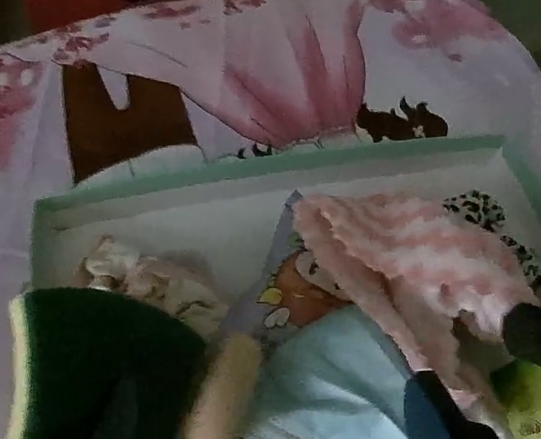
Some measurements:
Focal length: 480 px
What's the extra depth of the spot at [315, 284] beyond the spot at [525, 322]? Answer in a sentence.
The distance from the camera to the spot at [315, 284] minus the distance to the spot at [525, 322] comes out to 6.6 cm.

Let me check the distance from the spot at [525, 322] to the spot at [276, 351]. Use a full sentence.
The spot at [525, 322] and the spot at [276, 351] sit about 9.9 cm from each other.

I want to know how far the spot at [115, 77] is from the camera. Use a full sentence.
In camera coordinates, the spot at [115, 77] has a depth of 31.4 cm.

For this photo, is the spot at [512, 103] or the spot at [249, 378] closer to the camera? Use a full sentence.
For the spot at [512, 103] versus the spot at [249, 378], closer to the camera is the spot at [249, 378].

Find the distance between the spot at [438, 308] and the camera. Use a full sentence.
Measured from the camera, the spot at [438, 308] is 17.9 cm away.

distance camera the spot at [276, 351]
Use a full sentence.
Relative to the camera, the spot at [276, 351] sits at a depth of 19.0 cm.

